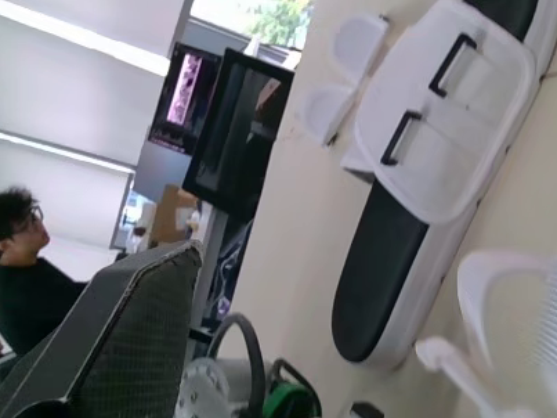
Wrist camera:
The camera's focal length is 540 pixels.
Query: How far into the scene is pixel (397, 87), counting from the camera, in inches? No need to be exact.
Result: Around 11 inches
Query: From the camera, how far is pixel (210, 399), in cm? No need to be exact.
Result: Around 29 centimeters
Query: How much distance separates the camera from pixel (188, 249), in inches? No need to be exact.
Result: Around 4 inches
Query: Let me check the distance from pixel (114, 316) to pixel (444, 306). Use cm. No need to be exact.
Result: Around 26 centimeters
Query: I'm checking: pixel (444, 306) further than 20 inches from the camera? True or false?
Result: False
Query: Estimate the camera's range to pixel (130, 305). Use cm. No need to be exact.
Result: Around 7 centimeters
